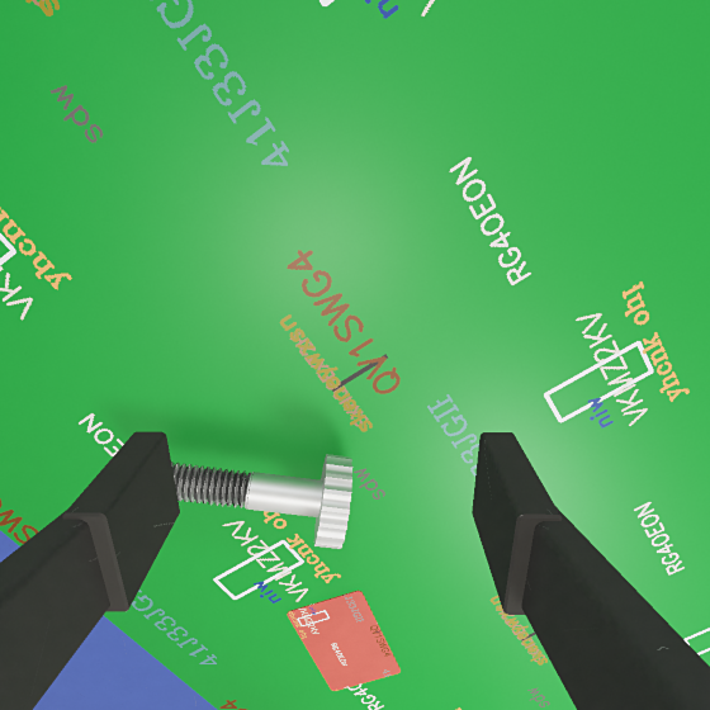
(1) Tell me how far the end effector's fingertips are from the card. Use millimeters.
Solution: roughly 265 millimetres
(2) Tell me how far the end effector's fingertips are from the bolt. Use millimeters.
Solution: roughly 132 millimetres
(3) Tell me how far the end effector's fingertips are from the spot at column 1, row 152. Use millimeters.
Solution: roughly 213 millimetres
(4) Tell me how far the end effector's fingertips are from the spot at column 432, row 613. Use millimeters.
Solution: roughly 254 millimetres
